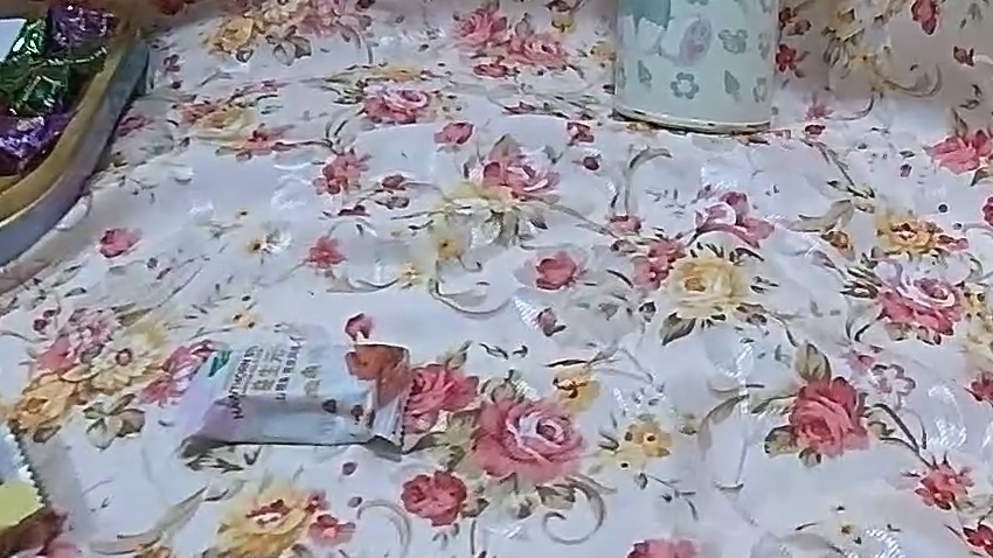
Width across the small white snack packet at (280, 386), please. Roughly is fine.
approximately 3 cm
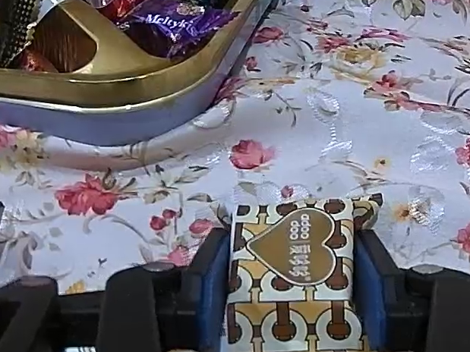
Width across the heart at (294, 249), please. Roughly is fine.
approximately 2 cm
